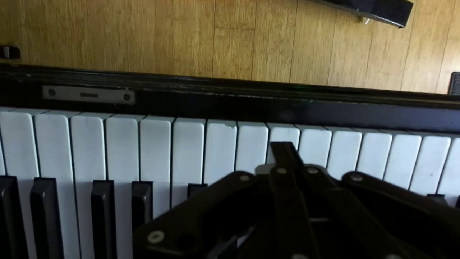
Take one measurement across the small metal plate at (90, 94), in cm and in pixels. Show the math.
Physical size ≈ 6.8 cm
Edges: (42, 91), (135, 97)
Size in pixels = √((135 - 42)² + (97 - 91)²) = 93 px
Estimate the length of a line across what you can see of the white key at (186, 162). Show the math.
Physical size ≈ 2.2 cm
Edges: (172, 162), (202, 164)
Size in pixels = √((202 - 172)² + (164 - 162)²) = 30 px
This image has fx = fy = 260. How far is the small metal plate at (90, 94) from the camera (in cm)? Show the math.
Distance from the camera = focal length · physical size / size in pixels = 260 · 6.8 / 93 = 19.0 cm
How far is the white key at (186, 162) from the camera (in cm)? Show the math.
Distance from the camera = focal length · physical size / size in pixels = 260 · 2.2 / 30 = 19.1 cm
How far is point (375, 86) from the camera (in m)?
0.94
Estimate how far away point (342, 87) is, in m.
0.25
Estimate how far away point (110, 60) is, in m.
0.88
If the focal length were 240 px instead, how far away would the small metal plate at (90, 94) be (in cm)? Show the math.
Distance from the camera = focal length · physical size / size in pixels = 240 · 6.8 / 93 = 17.5 cm
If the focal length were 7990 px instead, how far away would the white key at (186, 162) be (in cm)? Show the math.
Distance from the camera = focal length · physical size / size in pixels = 7990 · 2.2 / 30 = 585.9 cm
